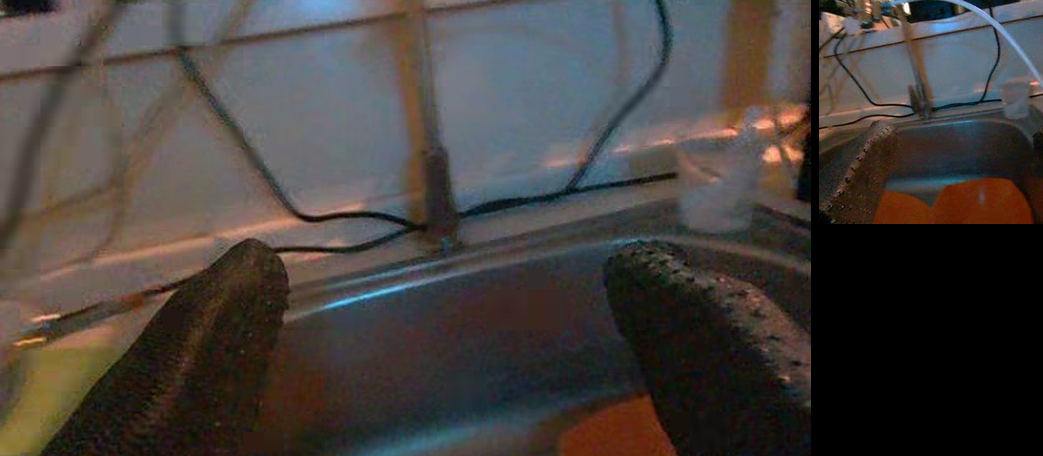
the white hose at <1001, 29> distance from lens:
257mm
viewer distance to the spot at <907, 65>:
570mm
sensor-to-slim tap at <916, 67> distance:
529mm
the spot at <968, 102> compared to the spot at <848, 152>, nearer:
The spot at <848, 152>
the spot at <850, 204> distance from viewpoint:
64mm
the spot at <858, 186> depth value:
67mm
